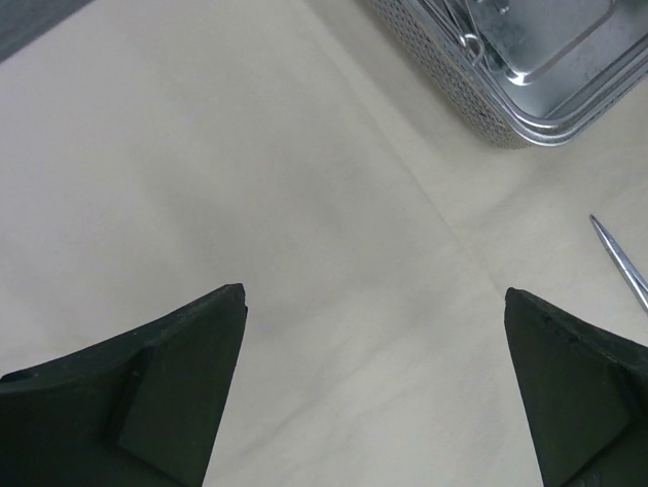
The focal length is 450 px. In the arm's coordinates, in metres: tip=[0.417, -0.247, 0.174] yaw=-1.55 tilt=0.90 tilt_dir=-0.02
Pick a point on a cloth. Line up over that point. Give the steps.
Cloth: at (213, 141)
Spot straight below the gripper: (365, 274)
Offset right in the picture ≈ -0.100 m
Offset up in the picture ≈ 0.087 m
Picture right, in the arm's axes = (cos(yaw), sin(yaw)) = (cos(-1.55), sin(-1.55)) = (0.021, -1.000)
Picture up, in the arm's axes = (-sin(yaw), cos(yaw)) = (1.000, 0.021)
Move = offset right × picture right + offset up × picture up = -0.100 × (0.021, -1.000) + 0.087 × (1.000, 0.021) = (0.085, 0.102) m
New position = tip + move = (0.417, -0.247) + (0.085, 0.102) = (0.502, -0.145) m
Distance to move = √(0.085² + 0.102²) = 0.133 m
Lined up to begin with (within 0.02 m)? 0.133 ≥ 0.02, so no
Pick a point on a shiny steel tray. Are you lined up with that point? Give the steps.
Shiny steel tray: at (534, 57)
Spot straight below the gripper: (365, 274)
Offset right in the picture ≈ 0.113 m
Offset up in the picture ≈ 0.147 m
Picture right, in the arm's axes = (cos(yaw), sin(yaw)) = (cos(-1.55), sin(-1.55)) = (0.021, -1.000)
Picture up, in the arm's axes = (-sin(yaw), cos(yaw)) = (1.000, 0.021)
Move = offset right × picture right + offset up × picture up = 0.113 × (0.021, -1.000) + 0.147 × (1.000, 0.021) = (0.149, -0.110) m
New position = tip + move = (0.417, -0.247) + (0.149, -0.110) = (0.566, -0.357) m
Distance to move = √(0.149² + (-0.110)²) = 0.185 m
Lined up (within 0.02 m)? 0.185 ≥ 0.02, so no
